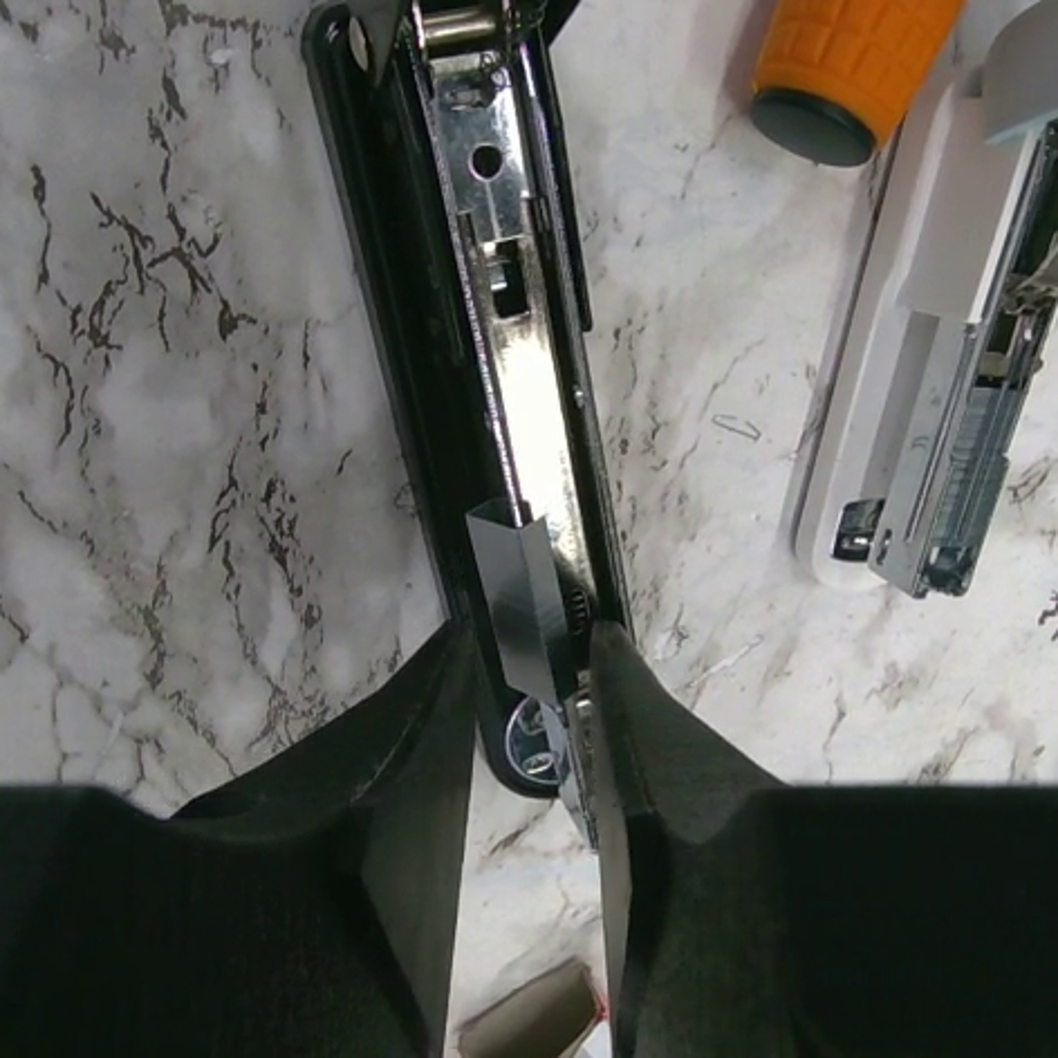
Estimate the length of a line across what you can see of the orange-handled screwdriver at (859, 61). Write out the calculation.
True size: about 2.5 cm
Edge pixels: (769, 32), (923, 82)
Size in pixels = sqrt((923 - 769)^2 + (82 - 32)^2) = 162 px
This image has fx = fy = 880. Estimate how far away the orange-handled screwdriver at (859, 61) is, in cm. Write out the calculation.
Distance from the camera = focal length * true size / size in pixels = 880 * 2.5 / 162 = 13.6 cm
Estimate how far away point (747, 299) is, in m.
0.168
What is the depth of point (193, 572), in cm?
15.0
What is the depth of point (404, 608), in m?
0.168
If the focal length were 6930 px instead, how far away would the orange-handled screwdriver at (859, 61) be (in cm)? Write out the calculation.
Distance from the camera = focal length * true size / size in pixels = 6930 * 2.5 / 162 = 106.9 cm
